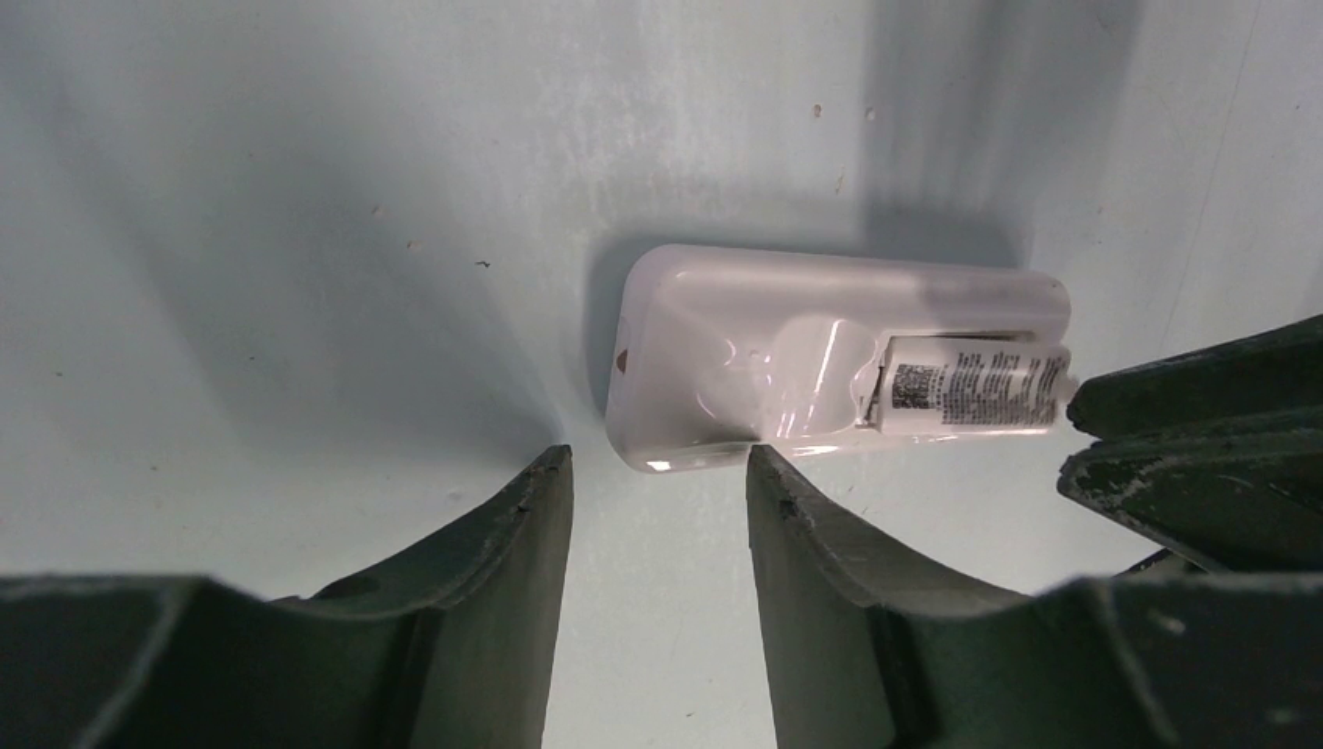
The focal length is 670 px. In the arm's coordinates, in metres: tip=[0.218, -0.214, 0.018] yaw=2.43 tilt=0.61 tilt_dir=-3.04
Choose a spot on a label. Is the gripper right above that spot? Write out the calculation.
Label: pixel (961, 386)
Going straight down, the gripper lands at: (659, 461)
Gap right in the picture ≈ 0.074 m
Gap up in the picture ≈ 0.009 m
Picture right, in the arm's axes = (cos(yaw), sin(yaw)) = (cos(2.43), sin(2.43)) = (-0.757, 0.653)
Picture up, in the arm's axes = (-sin(yaw), cos(yaw)) = (-0.653, -0.757)
Move = gap right * picture right + gap up * picture up = 0.074 * (-0.757, 0.653) + 0.009 * (-0.653, -0.757) = (-0.062, 0.042) m
New position = tip + move = (0.218, -0.214) + (-0.062, 0.042) = (0.156, -0.172) m
Distance to move = sqrt((-0.062)^2 + 0.042^2) = 0.075 m
Lined up (within 0.02 m)? 0.075 >= 0.02, so no
